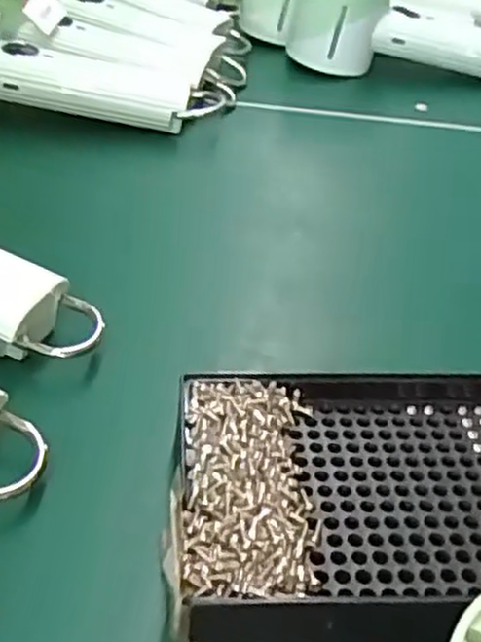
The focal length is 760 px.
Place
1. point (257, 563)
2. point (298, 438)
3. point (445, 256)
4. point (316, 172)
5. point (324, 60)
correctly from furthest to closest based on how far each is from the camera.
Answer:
point (324, 60)
point (316, 172)
point (445, 256)
point (298, 438)
point (257, 563)

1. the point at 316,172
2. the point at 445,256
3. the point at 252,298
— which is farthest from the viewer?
the point at 316,172

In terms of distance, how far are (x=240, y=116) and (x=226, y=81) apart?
4.2cm

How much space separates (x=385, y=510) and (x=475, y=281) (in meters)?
0.175

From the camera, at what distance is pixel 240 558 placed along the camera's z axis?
0.201 metres

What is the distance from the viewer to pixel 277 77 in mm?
556

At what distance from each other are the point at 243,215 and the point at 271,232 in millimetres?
20

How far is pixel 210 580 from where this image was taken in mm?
198

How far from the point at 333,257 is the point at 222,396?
13.9cm

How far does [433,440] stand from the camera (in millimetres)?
257

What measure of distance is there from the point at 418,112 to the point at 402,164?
0.259 ft

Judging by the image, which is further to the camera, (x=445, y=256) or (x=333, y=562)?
(x=445, y=256)

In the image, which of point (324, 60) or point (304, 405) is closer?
point (304, 405)

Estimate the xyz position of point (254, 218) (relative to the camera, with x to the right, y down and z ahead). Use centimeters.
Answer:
(0.7, -5.4, 40.5)

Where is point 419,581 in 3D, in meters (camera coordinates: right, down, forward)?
(0.050, 0.073, 0.213)

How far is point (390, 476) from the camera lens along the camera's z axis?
0.795 feet

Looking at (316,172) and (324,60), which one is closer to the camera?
(316,172)

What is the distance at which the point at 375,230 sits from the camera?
15.67 inches

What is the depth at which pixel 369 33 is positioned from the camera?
1.792 ft

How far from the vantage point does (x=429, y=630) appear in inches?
8.30

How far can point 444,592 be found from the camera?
21.0 cm

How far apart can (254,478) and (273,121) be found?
1.069 feet

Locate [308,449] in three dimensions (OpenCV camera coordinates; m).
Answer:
(0.022, 0.042, 0.249)
